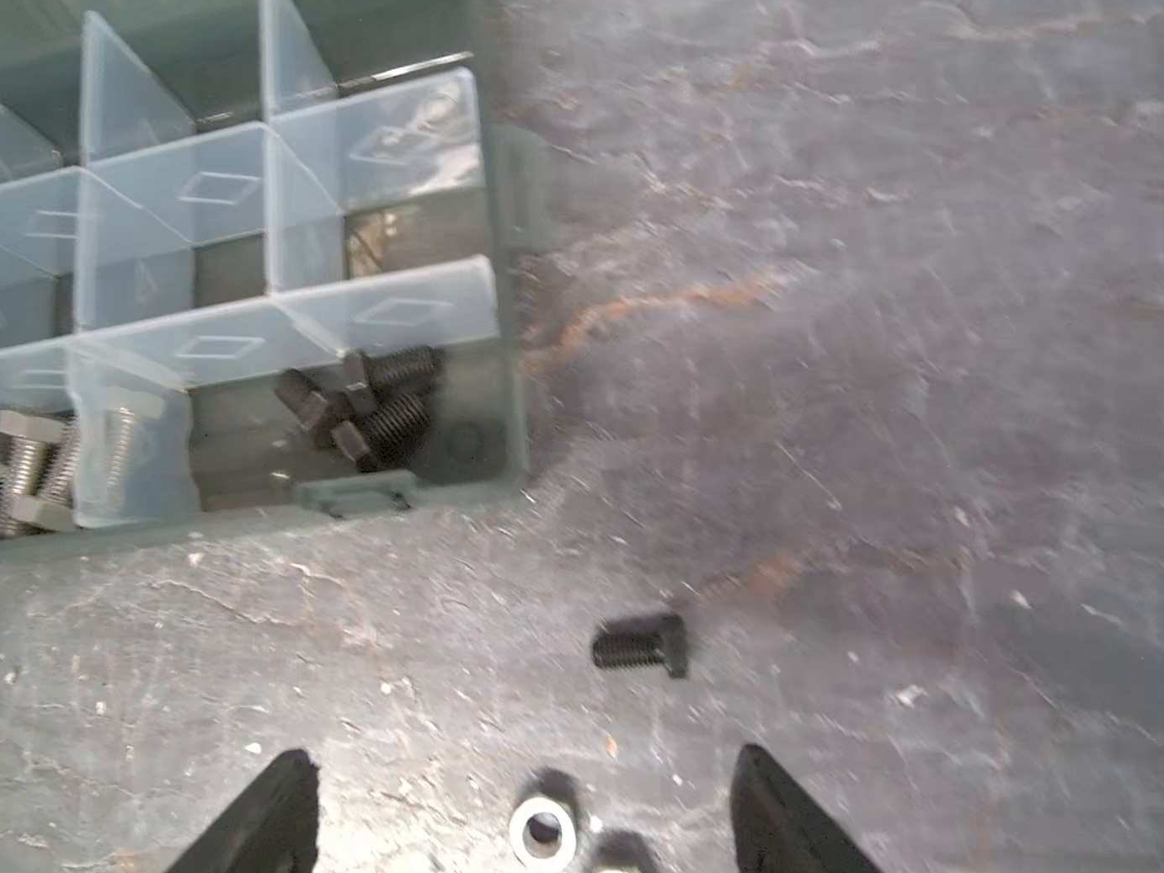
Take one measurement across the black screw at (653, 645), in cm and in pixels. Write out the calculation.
Physical size ≈ 3.2 cm
Edges: (592, 645), (687, 645)
Size in pixels = 687 − 592 = 95 px
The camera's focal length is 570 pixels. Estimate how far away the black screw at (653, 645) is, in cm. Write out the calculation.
Depth = focal length × physical size ÷ size in pixels = 570 × 3.2 ÷ 95 = 19.2 cm
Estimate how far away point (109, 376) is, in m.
0.20
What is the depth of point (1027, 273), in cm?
20.5
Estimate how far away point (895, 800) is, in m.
0.18
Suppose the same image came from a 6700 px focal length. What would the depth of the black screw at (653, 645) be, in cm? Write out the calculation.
Depth = focal length × physical size ÷ size in pixels = 6700 × 3.2 ÷ 95 = 225.7 cm
